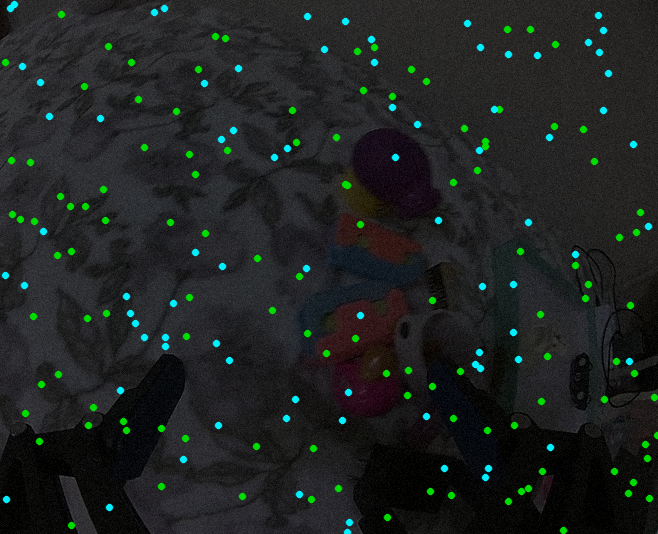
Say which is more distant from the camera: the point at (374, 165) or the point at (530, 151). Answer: The point at (530, 151).
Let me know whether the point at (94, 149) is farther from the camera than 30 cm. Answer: No.
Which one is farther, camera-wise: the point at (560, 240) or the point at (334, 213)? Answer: The point at (560, 240).
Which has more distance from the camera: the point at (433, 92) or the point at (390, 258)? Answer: The point at (433, 92).
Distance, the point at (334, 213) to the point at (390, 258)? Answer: 5.7 cm.
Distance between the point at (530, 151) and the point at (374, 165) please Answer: 37.0 cm.
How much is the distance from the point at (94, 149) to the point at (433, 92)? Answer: 43.1 cm.
